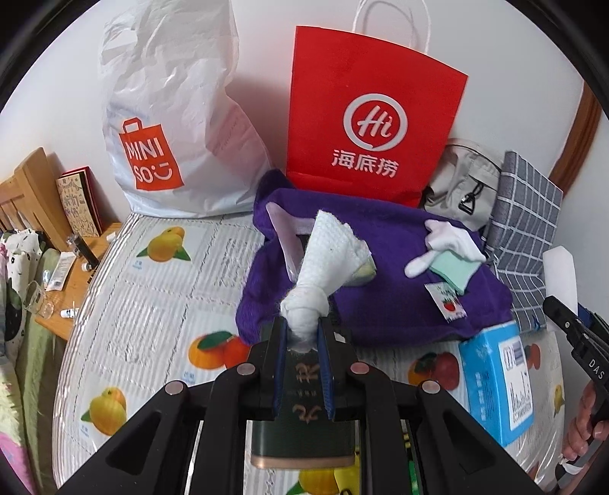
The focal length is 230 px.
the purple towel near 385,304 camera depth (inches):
10.7
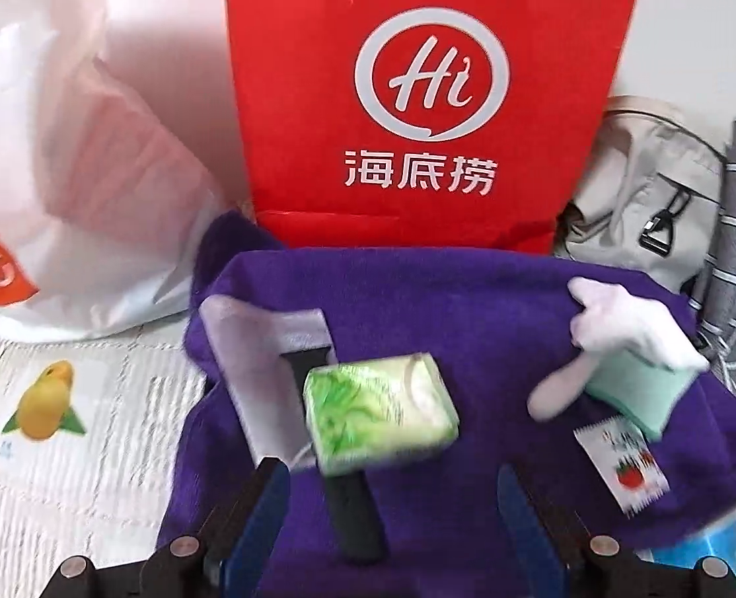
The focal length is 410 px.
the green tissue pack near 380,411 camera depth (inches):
8.1
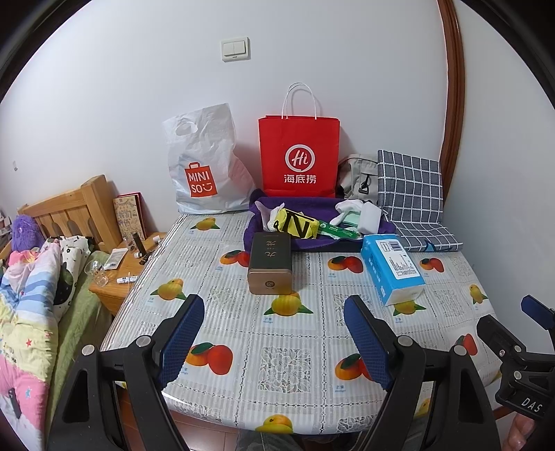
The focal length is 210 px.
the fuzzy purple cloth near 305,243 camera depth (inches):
19.0
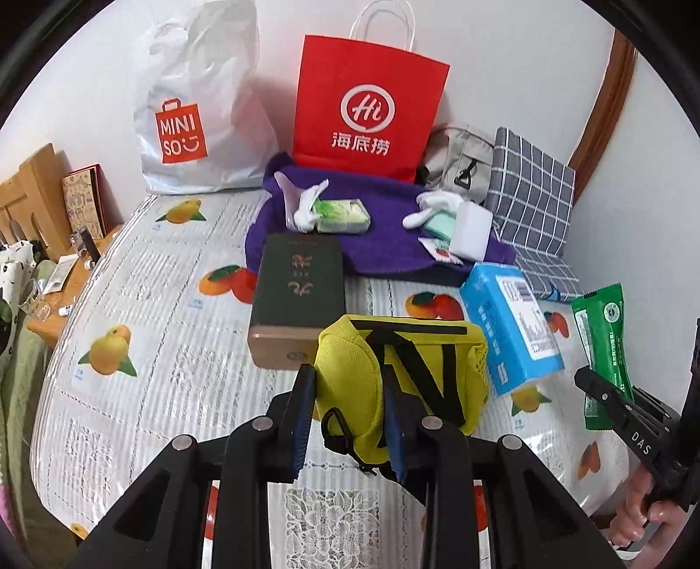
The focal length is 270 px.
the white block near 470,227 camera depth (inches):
13.5
